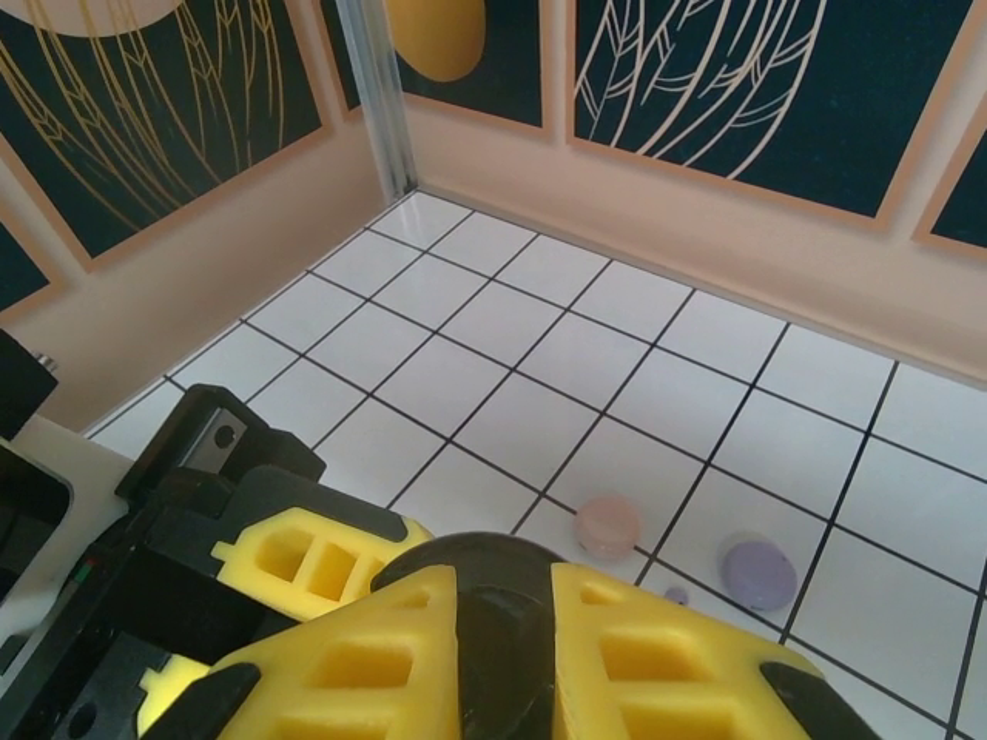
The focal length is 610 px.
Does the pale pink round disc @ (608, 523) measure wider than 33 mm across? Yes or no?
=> yes
